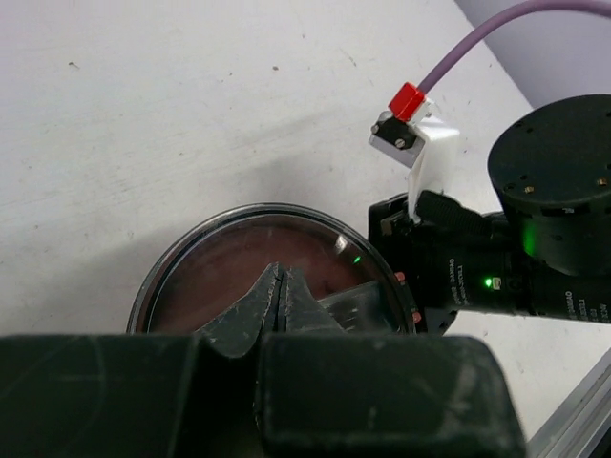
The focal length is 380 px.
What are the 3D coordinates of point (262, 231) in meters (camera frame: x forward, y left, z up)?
(0.204, 0.020, 0.001)

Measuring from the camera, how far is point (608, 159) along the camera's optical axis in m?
0.133

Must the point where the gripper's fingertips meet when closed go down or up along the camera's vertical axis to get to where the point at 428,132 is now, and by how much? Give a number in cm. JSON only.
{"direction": "up", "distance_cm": 7.6}

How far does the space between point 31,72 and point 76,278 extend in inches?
7.82

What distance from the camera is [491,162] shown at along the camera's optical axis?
160 mm

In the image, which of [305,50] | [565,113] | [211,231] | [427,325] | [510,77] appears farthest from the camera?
[510,77]

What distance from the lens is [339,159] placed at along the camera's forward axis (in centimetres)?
41.7

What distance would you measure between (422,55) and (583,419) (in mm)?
493

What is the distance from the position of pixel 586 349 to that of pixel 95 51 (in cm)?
63.4

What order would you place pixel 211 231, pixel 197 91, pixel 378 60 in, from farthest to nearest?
pixel 378 60 → pixel 197 91 → pixel 211 231

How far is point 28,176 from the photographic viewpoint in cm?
30.4

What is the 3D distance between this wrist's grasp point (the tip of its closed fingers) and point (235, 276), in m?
0.054

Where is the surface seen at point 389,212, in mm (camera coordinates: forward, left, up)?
(240, -59, 13)

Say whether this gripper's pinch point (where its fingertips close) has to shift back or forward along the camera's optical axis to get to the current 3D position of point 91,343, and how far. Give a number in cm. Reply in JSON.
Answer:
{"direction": "back", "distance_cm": 11.6}

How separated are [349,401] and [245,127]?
38.6cm

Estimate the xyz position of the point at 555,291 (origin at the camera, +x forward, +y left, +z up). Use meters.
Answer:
(0.189, -0.131, -0.030)

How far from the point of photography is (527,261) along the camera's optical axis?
19.6 centimetres

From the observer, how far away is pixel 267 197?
37.1cm

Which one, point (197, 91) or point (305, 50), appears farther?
point (305, 50)

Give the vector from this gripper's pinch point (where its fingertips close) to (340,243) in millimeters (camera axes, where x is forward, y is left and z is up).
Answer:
(61, -29, 11)

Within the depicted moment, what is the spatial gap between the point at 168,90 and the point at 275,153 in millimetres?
124

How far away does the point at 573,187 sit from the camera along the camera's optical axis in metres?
0.134

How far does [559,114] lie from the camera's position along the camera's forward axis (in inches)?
6.06

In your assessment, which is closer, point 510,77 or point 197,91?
point 197,91

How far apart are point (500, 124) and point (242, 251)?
496mm

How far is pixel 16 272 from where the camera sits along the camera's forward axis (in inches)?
10.98

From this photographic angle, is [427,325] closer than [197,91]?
Yes
